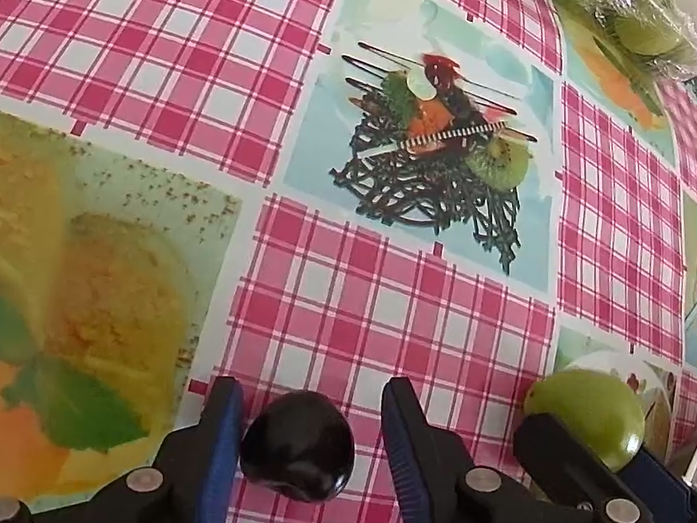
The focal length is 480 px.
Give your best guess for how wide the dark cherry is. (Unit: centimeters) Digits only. 2.9
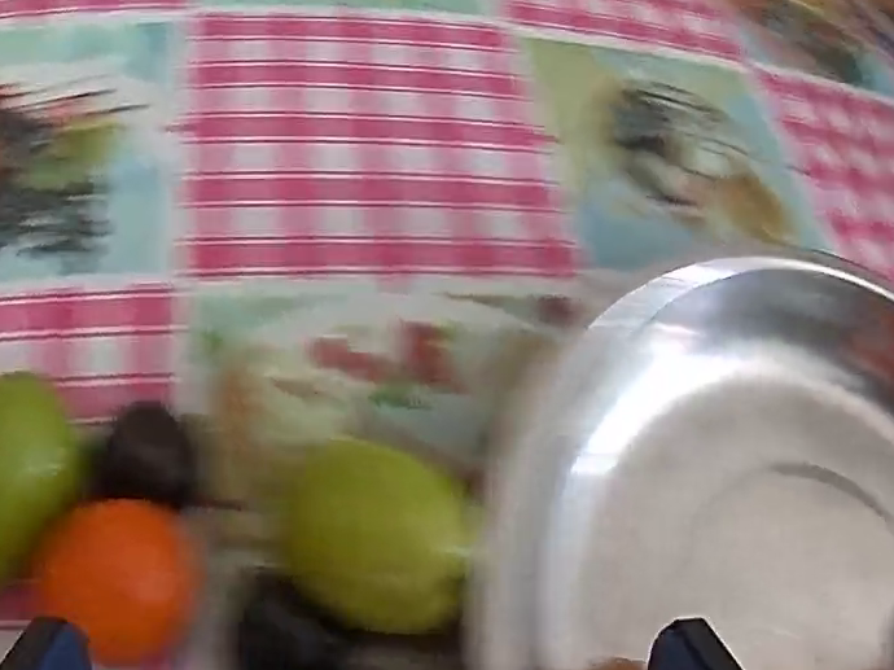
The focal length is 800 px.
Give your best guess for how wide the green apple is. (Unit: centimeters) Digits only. 4.2
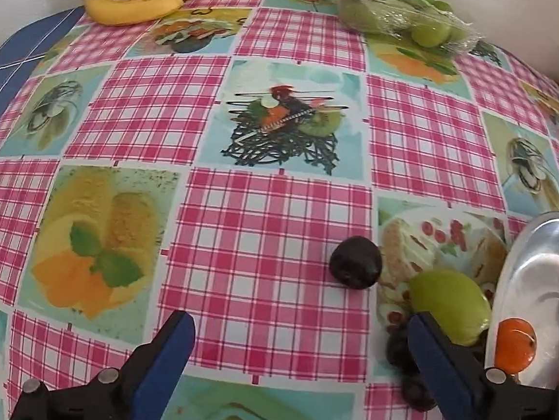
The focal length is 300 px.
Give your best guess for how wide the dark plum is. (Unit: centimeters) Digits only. 2.8
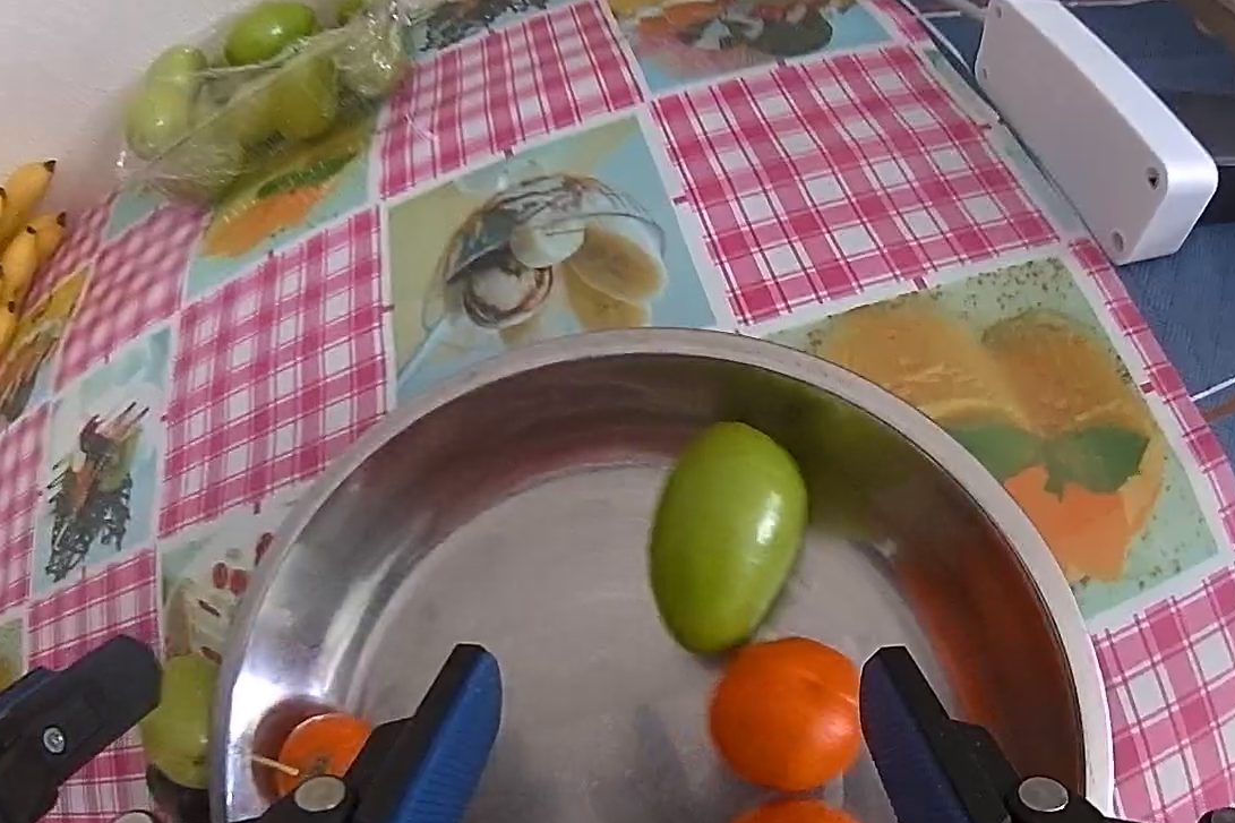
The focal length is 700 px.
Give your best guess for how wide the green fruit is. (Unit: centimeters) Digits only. 3.6
